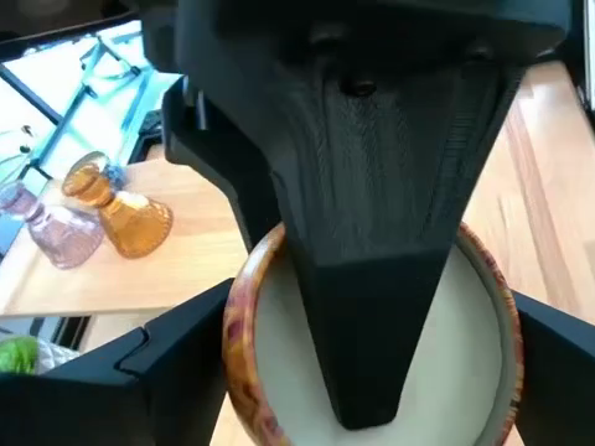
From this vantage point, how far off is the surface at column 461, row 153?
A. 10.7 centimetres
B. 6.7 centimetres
B
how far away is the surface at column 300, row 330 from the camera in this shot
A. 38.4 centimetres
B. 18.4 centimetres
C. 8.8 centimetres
C
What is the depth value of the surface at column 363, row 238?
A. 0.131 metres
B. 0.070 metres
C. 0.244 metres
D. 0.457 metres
B
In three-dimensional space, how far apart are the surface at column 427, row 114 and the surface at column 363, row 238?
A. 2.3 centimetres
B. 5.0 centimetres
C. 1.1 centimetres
A
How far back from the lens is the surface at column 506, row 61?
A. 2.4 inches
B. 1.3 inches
A
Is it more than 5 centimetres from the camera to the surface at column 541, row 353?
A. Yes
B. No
A
